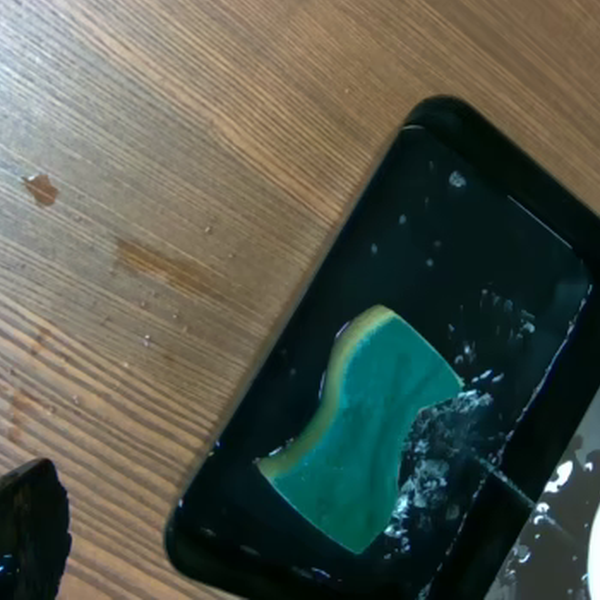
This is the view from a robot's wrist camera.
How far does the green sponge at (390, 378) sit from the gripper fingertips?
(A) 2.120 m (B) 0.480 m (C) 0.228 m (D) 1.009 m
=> C
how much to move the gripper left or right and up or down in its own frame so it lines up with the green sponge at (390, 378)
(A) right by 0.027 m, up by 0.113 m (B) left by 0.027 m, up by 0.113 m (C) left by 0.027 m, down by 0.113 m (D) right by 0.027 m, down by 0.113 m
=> D
